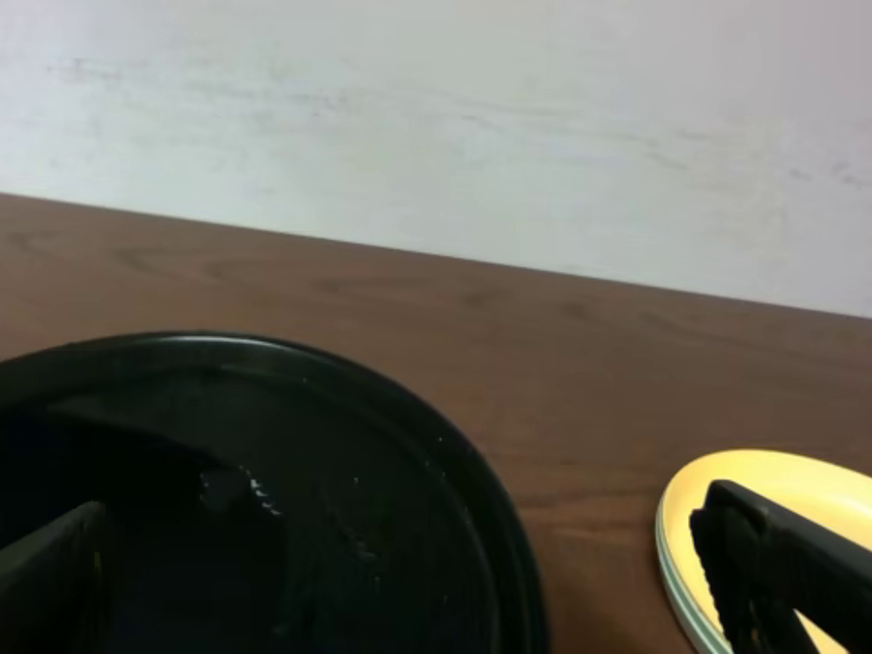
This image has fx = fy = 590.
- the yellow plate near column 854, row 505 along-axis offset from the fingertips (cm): 18
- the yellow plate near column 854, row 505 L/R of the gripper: right
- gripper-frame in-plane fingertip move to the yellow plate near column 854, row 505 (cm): right 26, down 16
